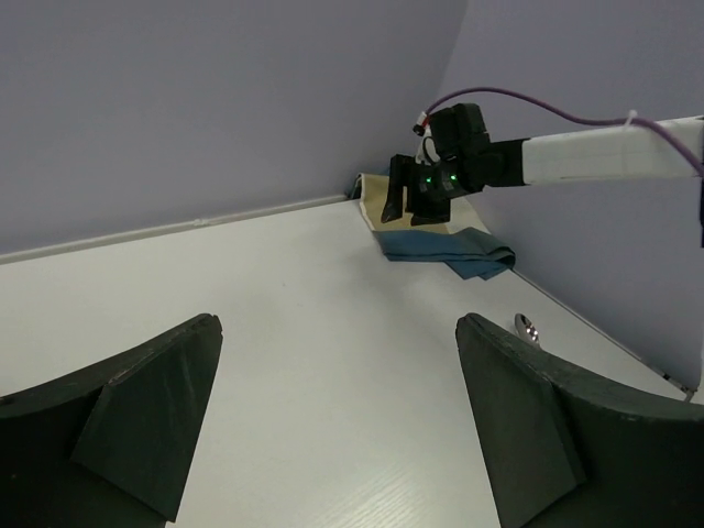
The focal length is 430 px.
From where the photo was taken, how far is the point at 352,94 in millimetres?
835

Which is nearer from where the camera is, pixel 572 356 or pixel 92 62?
pixel 92 62

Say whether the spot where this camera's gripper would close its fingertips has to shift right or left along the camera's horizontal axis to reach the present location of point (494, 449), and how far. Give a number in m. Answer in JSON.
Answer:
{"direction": "right", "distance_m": 0.042}

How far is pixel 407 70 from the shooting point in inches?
35.02

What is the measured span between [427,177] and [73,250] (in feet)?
1.79

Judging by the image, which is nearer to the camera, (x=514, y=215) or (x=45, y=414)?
(x=45, y=414)

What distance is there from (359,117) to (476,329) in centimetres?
83.1

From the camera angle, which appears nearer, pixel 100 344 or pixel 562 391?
pixel 562 391

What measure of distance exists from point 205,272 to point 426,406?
383mm

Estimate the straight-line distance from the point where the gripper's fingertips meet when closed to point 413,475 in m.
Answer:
0.40

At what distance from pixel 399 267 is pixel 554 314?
0.30 metres

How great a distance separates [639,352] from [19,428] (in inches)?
36.54

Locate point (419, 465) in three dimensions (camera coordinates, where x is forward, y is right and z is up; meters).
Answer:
(0.486, 0.073, -0.222)

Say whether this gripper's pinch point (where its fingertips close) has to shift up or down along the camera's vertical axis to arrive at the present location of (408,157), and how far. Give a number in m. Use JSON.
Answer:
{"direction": "up", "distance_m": 0.194}

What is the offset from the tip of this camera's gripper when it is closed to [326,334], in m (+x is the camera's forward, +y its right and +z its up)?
(0.464, -0.035, -0.076)

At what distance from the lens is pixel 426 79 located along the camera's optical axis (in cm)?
93.7

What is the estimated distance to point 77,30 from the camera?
0.52m

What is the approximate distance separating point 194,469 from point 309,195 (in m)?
0.62

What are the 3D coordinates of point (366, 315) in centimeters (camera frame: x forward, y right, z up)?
(66.9, 1.8, -7.0)

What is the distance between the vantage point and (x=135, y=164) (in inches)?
25.88

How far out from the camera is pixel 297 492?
43.1 centimetres

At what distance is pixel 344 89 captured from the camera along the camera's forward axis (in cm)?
81.8

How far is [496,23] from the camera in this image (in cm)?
84.2

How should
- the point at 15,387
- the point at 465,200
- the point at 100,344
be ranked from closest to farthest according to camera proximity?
the point at 15,387
the point at 100,344
the point at 465,200

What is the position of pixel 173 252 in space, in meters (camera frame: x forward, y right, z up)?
(0.687, -0.292, 0.029)

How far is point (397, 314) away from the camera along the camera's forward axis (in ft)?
2.25

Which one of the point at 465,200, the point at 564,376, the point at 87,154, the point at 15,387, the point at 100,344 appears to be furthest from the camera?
the point at 465,200
